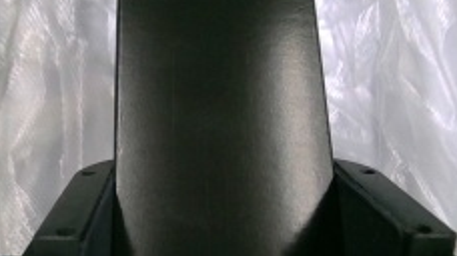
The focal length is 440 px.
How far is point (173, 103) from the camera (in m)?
0.085
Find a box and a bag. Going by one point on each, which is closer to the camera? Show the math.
Box: at (215, 103), depth ≈ 8.5 cm
Bag: at (455, 73), depth ≈ 16.8 cm
Compare the depths: 8.5 < 16.8
Closer: box
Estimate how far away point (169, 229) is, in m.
0.079
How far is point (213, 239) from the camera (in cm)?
7.8
